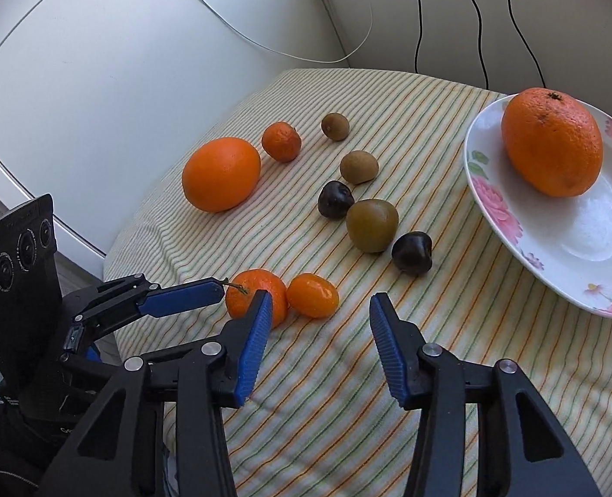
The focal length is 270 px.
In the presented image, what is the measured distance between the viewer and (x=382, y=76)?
26.4 cm

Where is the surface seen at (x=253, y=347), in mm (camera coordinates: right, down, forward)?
(-18, 34, 86)

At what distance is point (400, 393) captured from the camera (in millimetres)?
67

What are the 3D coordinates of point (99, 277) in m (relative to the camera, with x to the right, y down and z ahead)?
(-0.345, 0.055, 0.346)

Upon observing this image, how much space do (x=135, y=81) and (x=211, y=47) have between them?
132 millimetres

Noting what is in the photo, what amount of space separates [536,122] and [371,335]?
0.146 meters

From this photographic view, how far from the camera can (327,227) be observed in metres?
0.186

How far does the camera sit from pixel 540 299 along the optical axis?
0.328 feet

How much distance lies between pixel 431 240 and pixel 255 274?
10.1 cm

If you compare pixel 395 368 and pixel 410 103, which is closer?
pixel 395 368

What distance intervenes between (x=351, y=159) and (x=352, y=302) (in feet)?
0.327

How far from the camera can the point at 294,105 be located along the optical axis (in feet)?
1.008

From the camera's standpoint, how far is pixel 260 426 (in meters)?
0.128

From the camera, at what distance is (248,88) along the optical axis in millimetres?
392

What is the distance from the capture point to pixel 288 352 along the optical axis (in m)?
0.147

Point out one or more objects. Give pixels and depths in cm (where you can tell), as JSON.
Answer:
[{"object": "stemmed tangerine", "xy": [248, 293]}, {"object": "small kumquat", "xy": [312, 295], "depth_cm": 13.9}, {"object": "white flowered plate", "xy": [503, 221], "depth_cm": 10.5}]

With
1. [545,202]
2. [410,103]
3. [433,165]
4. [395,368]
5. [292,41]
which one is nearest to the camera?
[395,368]

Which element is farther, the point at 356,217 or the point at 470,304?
the point at 356,217
